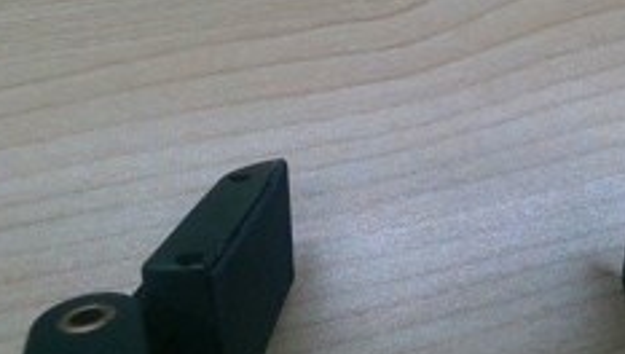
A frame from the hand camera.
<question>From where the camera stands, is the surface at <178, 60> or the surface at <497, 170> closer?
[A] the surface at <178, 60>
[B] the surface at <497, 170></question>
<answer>[B]</answer>
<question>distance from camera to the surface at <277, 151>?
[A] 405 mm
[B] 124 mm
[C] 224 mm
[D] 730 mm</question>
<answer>[B]</answer>
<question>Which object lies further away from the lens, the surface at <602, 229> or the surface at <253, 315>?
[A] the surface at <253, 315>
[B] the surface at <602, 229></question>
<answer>[B]</answer>
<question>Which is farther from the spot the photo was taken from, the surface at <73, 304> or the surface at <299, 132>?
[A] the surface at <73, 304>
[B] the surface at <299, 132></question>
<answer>[B]</answer>
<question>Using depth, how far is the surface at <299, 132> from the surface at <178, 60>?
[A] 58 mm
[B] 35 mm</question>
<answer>[B]</answer>
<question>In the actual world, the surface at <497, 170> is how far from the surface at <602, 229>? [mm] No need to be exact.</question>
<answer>24 mm</answer>
